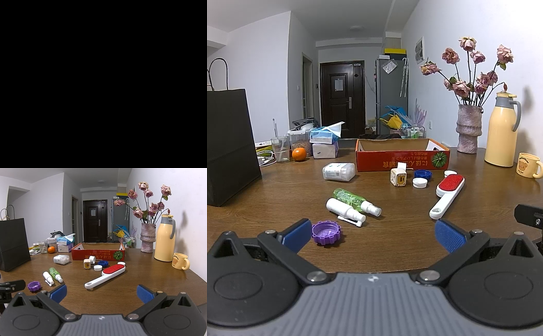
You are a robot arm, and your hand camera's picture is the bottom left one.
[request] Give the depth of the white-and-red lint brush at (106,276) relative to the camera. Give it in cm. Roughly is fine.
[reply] 42cm.
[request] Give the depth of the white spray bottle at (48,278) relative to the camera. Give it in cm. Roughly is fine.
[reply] 39cm.
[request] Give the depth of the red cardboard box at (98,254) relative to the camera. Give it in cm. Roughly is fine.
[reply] 64cm.
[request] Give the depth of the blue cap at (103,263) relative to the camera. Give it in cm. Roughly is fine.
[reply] 59cm.
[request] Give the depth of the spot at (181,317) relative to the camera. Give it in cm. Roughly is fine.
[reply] 4cm.
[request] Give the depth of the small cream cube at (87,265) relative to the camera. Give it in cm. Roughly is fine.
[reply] 53cm.
